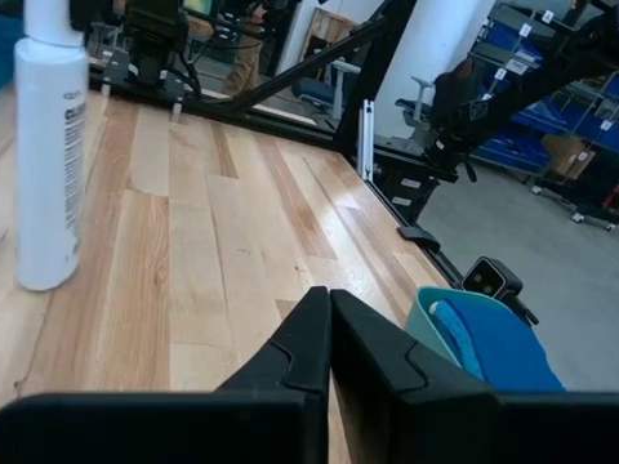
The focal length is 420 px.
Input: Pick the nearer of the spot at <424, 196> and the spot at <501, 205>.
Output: spot at <424, 196>
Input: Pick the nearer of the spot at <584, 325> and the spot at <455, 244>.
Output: spot at <584, 325>
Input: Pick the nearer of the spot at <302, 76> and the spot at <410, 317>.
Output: spot at <410, 317>
